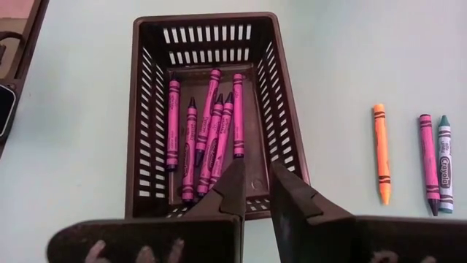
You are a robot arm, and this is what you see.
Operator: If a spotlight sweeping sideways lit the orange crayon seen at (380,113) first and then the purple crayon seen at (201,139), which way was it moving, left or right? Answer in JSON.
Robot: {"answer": "left"}
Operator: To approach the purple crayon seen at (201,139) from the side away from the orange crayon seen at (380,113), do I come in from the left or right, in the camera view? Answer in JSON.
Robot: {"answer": "left"}
